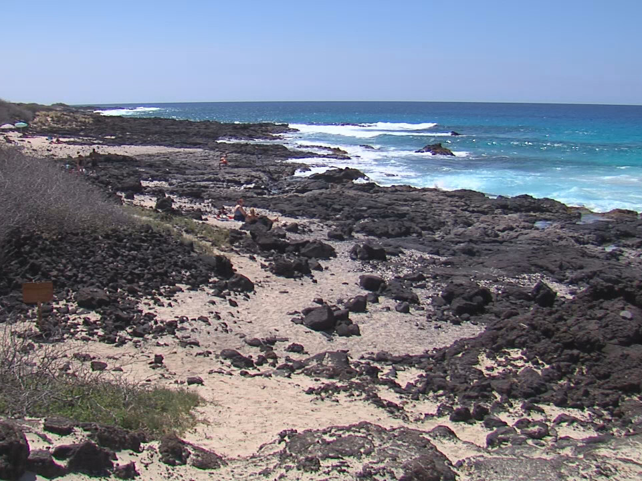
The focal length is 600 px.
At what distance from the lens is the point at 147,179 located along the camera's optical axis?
22070 millimetres

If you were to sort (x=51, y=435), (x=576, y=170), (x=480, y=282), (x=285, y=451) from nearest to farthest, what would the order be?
(x=51, y=435) → (x=285, y=451) → (x=480, y=282) → (x=576, y=170)

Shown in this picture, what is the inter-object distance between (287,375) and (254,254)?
5.56 meters

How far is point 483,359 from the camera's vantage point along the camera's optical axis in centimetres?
816

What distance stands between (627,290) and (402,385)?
13.6 ft

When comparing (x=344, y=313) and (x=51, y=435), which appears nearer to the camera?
(x=51, y=435)

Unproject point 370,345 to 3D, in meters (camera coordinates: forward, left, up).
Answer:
(8.59, -0.71, -1.49)

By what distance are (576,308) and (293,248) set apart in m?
6.03

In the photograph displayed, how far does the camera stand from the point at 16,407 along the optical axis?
13.3ft

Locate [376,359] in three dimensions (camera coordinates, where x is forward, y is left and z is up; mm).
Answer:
(8015, -738, -1585)

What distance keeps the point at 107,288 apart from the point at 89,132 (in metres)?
35.6

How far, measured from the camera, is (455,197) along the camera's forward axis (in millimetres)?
21617

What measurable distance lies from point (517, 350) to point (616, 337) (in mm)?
1259

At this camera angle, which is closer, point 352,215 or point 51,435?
point 51,435

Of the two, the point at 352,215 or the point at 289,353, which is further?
the point at 352,215

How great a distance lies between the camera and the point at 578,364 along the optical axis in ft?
25.8

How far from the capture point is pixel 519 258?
1386 centimetres

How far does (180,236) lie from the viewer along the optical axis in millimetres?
11760

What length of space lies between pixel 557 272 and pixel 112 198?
10.3m

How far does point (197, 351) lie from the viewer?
7588 millimetres

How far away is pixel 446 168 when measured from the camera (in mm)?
31614

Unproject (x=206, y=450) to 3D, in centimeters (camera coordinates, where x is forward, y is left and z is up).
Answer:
(476, 91, -168)

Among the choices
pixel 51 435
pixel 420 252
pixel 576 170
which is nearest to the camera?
pixel 51 435
